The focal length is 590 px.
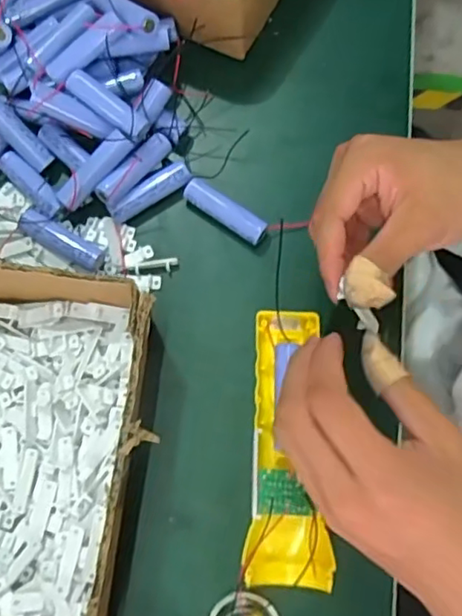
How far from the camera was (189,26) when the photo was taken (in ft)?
1.429

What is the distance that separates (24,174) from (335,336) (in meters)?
0.267

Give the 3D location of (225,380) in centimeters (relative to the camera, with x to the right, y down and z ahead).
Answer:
(-0.4, 4.7, 41.0)

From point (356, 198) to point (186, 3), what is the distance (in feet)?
0.695

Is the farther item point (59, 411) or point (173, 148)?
point (173, 148)

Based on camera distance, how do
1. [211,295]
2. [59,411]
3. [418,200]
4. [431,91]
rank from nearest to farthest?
[418,200], [59,411], [211,295], [431,91]

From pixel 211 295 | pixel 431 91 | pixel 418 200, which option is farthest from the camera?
pixel 431 91

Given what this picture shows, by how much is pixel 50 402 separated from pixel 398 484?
21.6 cm

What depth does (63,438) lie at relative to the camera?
380 mm

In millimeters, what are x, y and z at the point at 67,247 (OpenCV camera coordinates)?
(-116, -44, 412)

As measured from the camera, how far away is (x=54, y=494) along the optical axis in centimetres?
37.4

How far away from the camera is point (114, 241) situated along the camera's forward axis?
1.400 ft

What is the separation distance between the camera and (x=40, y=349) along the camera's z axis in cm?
39.4

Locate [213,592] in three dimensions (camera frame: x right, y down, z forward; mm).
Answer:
(-11, 170, 384)

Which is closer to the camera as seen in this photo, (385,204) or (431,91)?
(385,204)

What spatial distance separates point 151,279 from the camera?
0.425 metres

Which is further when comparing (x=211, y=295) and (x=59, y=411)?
(x=211, y=295)

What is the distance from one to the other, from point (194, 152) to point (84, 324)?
158mm

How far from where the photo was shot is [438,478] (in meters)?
0.276

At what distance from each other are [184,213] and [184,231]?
0.014 meters

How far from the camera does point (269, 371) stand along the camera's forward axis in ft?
1.321

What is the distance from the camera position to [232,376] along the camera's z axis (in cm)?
41.1

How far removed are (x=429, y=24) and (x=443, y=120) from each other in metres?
0.254
